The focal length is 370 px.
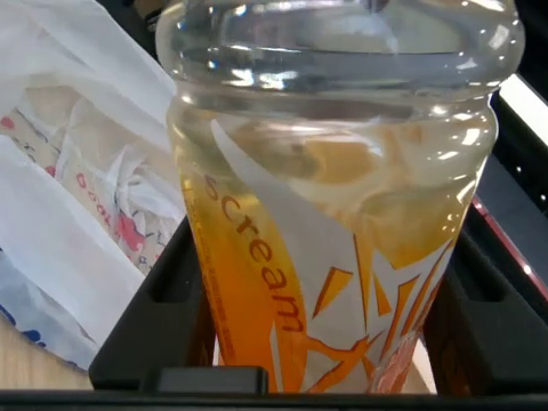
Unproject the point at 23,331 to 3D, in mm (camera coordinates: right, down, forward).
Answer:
(-132, 67, 200)

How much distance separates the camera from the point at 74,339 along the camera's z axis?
0.211 metres

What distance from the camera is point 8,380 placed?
0.191m

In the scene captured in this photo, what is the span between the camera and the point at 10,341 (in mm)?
198

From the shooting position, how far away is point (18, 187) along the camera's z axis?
0.195 metres

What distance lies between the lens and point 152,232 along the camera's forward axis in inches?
14.33

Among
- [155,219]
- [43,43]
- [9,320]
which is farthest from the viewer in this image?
[155,219]

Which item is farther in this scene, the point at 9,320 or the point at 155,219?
the point at 155,219

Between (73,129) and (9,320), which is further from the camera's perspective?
(73,129)

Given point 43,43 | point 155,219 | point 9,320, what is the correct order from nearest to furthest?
point 9,320 → point 43,43 → point 155,219

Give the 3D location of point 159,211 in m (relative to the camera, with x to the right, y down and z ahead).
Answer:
(-0.113, 0.006, 0.373)

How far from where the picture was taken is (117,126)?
34.0 cm

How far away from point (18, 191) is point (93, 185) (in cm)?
12.9

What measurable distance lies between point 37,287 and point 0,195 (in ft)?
0.166

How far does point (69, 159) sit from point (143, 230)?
88mm

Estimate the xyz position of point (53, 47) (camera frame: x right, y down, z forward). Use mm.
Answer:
(-160, -115, 274)

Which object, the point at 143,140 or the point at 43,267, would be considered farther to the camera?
the point at 143,140

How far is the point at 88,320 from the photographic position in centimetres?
21.4

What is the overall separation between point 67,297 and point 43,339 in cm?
2.5

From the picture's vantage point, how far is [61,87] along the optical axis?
0.987 ft

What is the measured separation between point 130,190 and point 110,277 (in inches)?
6.12

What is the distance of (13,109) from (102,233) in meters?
0.144

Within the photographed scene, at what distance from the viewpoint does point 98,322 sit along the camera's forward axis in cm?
21.8
